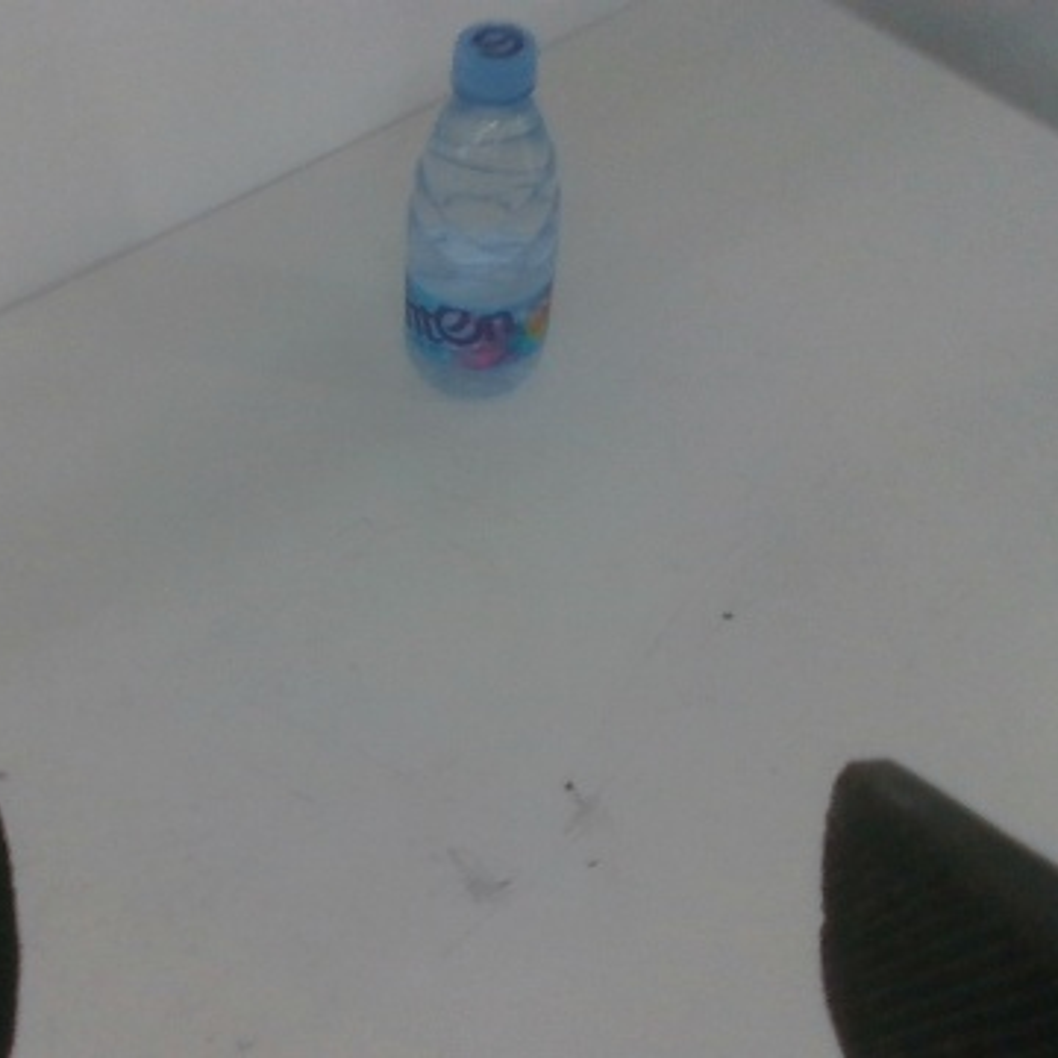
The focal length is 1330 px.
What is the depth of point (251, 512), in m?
0.575
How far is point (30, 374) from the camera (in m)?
0.630
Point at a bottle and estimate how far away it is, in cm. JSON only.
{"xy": [483, 204], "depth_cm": 52.8}
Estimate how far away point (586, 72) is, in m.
0.759
